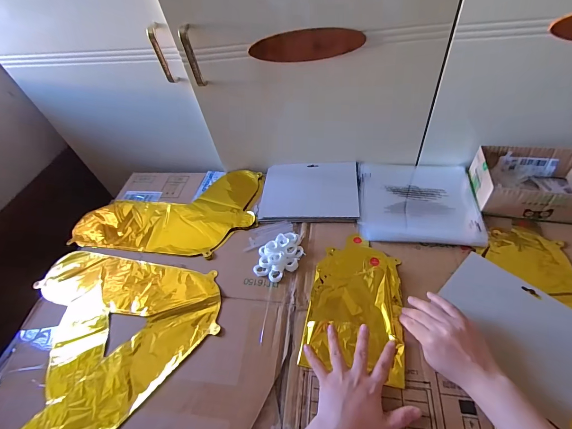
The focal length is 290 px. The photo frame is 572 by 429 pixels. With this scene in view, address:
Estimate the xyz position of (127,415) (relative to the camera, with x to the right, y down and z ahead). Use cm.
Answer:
(-22.7, 28.8, 42.2)

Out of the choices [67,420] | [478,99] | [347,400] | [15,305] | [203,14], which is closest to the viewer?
[347,400]

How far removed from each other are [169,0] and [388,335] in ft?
2.115

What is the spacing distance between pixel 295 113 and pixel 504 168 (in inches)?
17.74

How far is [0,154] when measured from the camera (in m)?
0.916

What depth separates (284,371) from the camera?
43.5 cm

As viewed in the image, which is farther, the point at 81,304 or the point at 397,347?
the point at 81,304

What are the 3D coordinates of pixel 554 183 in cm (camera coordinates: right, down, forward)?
(52.9, -6.1, 58.0)

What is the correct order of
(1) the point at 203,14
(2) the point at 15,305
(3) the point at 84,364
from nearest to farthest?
(3) the point at 84,364 < (1) the point at 203,14 < (2) the point at 15,305

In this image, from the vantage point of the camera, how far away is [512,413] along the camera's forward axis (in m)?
0.329

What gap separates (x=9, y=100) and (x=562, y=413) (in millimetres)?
1423

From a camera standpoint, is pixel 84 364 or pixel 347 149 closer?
pixel 84 364

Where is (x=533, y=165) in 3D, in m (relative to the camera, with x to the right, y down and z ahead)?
(0.487, -0.096, 0.579)

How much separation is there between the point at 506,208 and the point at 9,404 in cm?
88.9

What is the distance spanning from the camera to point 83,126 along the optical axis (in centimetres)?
90.3

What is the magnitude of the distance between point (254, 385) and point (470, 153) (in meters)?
0.643

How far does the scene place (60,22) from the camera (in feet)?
3.187

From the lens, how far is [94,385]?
1.490 ft

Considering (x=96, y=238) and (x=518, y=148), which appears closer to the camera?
(x=518, y=148)

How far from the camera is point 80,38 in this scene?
3.424 feet

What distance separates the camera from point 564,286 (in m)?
0.473

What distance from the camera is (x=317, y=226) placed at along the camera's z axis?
597 mm

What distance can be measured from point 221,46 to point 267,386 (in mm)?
594
